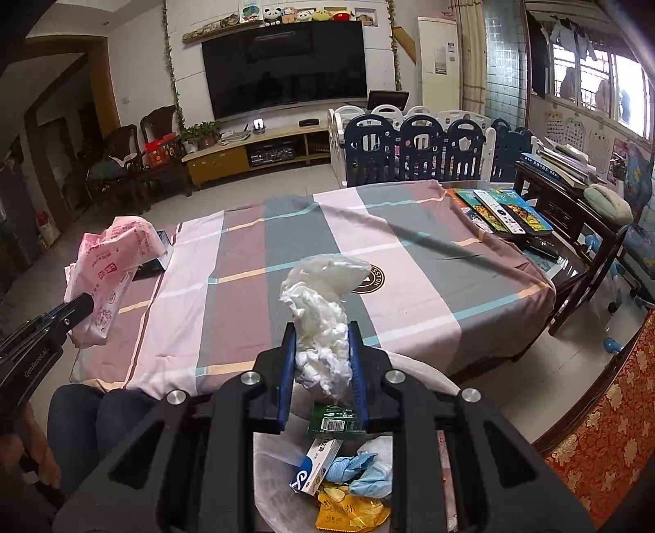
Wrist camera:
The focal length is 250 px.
Q1. Please report the distance between the lens and point (134, 329). Round it.
A1. The photo places point (134, 329) at a depth of 39 cm.

Q2. What's the distance to point (186, 448) from the camera position? Round it.
A2. Point (186, 448) has a depth from the camera of 5 cm.

Q3. I'd like to know the distance between point (186, 448) and point (269, 221). Round it.
A3. From point (186, 448) to point (269, 221) it is 62 cm.

